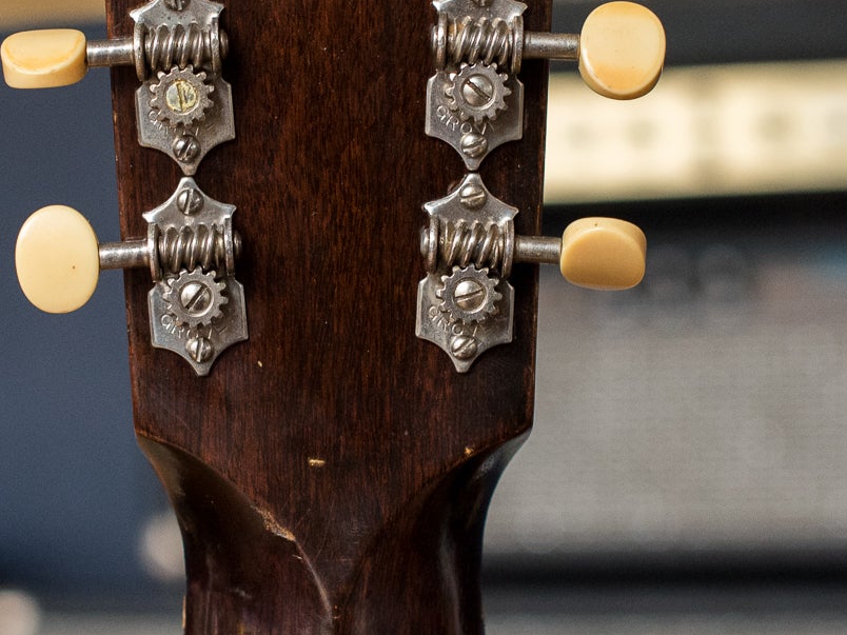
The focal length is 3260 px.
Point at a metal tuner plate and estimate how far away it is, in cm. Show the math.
Location: (195, 277)
Edges: (185, 178), (202, 373)
Span in pixels = √((202 - 185)² + (373 - 178)²) = 196 px
Real span ≈ 3.4 cm
Distance from the camera = focal length · real span / span in pixels = 3260 · 3.4 / 196 = 56.6 cm
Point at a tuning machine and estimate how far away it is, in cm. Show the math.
Location: (501, 51)
Edges: (429, 81), (662, 33)
Span in pixels = √((662 - 429)² + (81 - 33)²) = 238 px
Real span ≈ 4.2 cm
Distance from the camera = focal length · real span / span in pixels = 3260 · 4.2 / 238 = 57.5 cm
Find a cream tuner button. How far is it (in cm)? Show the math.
Location: (57, 259)
Edges: (54, 205), (60, 314)
Span in pixels = √((60 - 54)² + (314 - 205)²) = 109 px
Real span ≈ 1.9 cm
Distance from the camera = focal length · real span / span in pixels = 3260 · 1.9 / 109 = 56.8 cm
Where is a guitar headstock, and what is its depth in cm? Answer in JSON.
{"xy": [329, 73], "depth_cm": 57.5}
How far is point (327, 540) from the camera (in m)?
0.574
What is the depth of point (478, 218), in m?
0.572
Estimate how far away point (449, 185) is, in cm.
57.5
